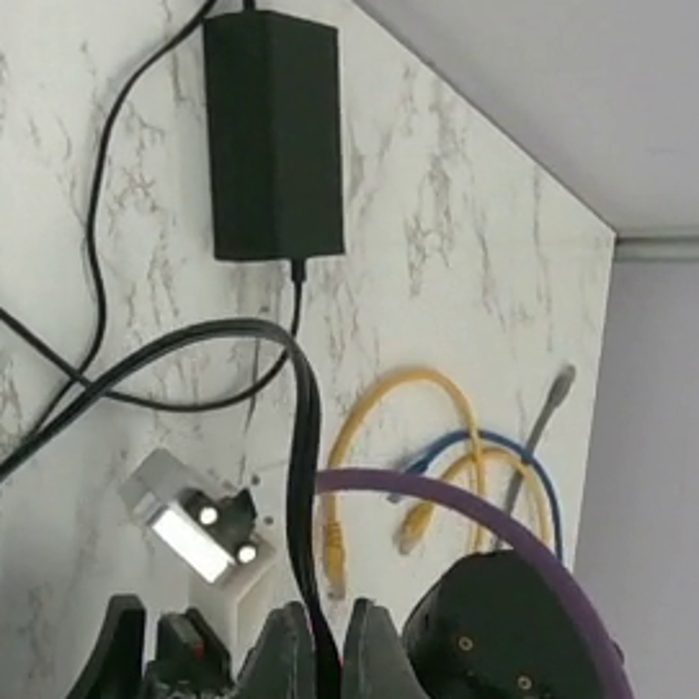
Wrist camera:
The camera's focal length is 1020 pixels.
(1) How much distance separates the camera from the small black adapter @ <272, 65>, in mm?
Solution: approximately 426 mm
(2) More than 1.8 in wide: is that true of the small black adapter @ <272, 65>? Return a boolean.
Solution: true
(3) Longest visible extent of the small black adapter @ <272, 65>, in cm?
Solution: approximately 10.2 cm
